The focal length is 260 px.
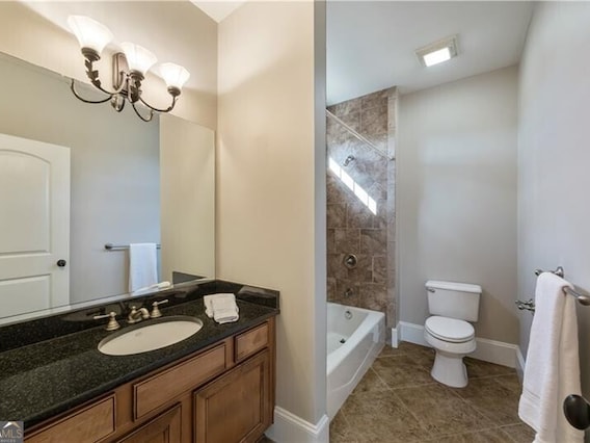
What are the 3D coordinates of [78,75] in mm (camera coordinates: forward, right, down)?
(1250, -1057, -712)

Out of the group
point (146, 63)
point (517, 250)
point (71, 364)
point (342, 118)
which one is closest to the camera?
point (71, 364)

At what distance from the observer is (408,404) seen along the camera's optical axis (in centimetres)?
193

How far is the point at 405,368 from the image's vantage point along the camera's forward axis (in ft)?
7.82

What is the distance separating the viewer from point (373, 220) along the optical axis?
288 centimetres

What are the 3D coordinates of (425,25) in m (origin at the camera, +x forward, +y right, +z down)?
(1.95, 0.97, -1.46)

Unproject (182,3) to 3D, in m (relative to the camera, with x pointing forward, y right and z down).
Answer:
(1.68, -0.74, -1.42)

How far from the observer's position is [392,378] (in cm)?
224

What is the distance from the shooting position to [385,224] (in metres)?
2.81

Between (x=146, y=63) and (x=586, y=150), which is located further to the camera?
(x=146, y=63)

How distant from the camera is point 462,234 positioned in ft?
8.62

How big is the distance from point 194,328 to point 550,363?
1.53 m

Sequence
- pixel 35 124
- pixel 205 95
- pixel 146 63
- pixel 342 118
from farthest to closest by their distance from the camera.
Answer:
pixel 342 118 > pixel 205 95 > pixel 146 63 > pixel 35 124

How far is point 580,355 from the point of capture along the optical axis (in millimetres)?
1090

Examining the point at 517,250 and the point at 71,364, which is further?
the point at 517,250

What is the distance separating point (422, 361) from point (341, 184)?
1.96 meters

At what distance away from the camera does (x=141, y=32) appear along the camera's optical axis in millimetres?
1487

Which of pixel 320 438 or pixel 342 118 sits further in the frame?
pixel 342 118

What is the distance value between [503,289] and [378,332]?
1219 millimetres

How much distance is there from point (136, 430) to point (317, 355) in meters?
0.89

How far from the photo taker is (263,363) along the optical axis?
1.50m

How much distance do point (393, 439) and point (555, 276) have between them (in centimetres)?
132

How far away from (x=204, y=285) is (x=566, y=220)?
6.61 feet
